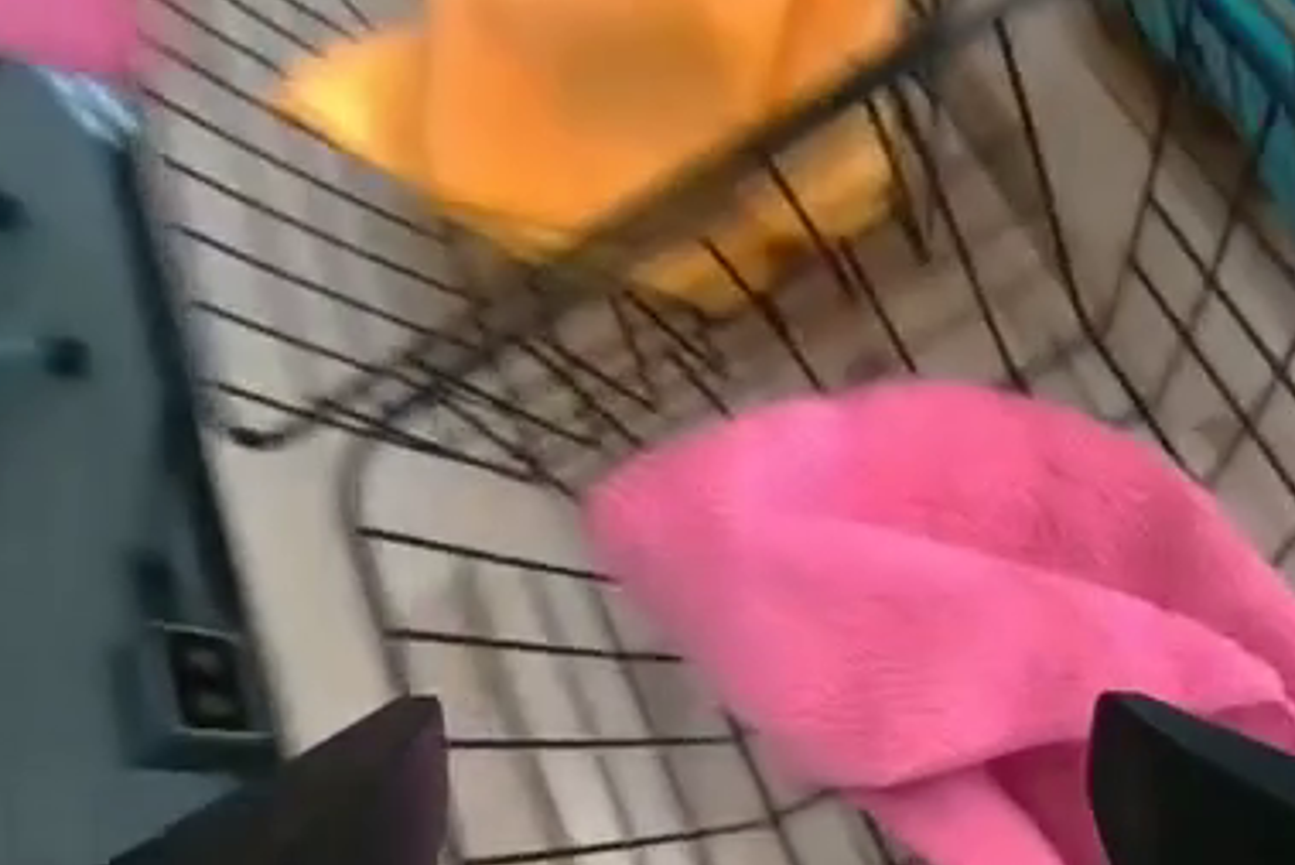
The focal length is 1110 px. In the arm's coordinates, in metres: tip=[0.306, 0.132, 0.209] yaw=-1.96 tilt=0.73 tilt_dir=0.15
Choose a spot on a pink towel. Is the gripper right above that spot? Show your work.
Pink towel: at (917, 555)
Going straight down, the gripper lands at: (1033, 803)
Offset right in the picture ≈ -0.017 m
Offset up in the picture ≈ 0.059 m
Picture right, in the arm's axes = (cos(yaw), sin(yaw)) = (cos(-1.96), sin(-1.96)) = (-0.379, -0.925)
Picture up, in the arm's axes = (-sin(yaw), cos(yaw)) = (0.925, -0.379)
Move = offset right · picture right + offset up · picture up = -0.017 · (-0.379, -0.925) + 0.059 · (0.925, -0.379) = (0.061, -0.007) m
New position = tip + move = (0.306, 0.132) + (0.061, -0.007) = (0.367, 0.125) m
Distance to move = √(0.061² + (-0.007)²) = 0.061 m
Lined up (within 0.02 m)? 0.061 ≥ 0.02, so no
